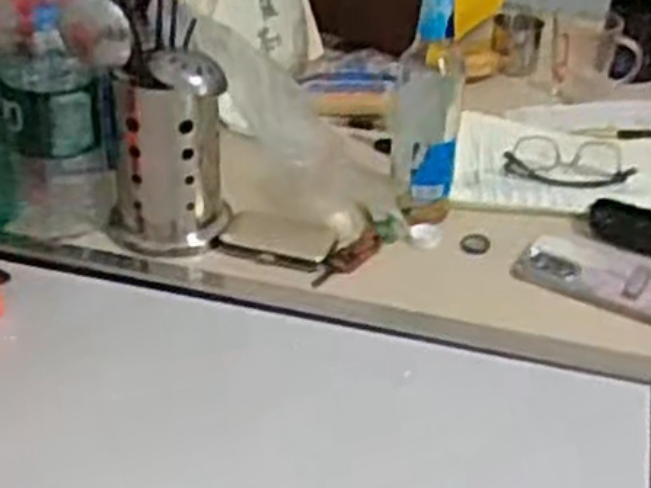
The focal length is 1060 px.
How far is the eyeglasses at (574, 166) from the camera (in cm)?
117.5
